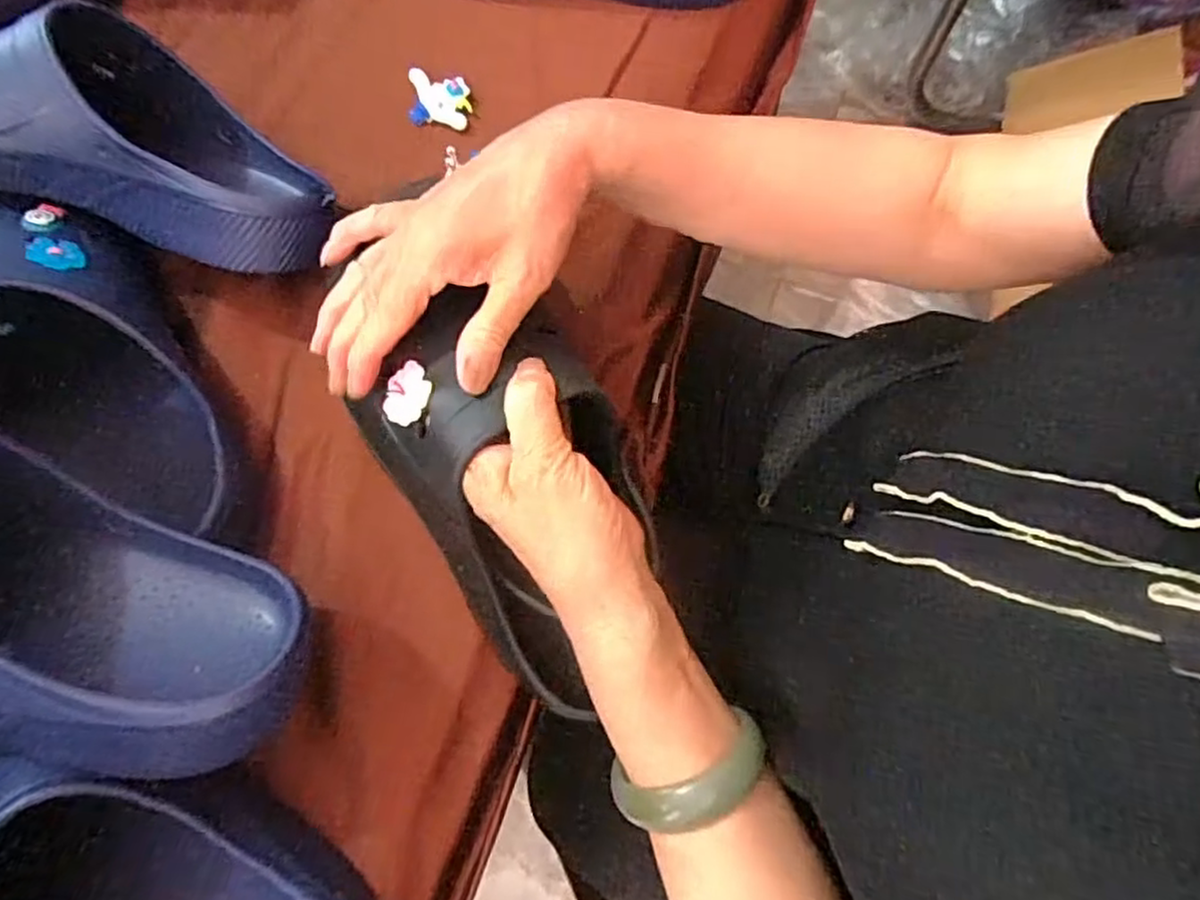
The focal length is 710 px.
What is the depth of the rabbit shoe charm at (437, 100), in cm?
46.9
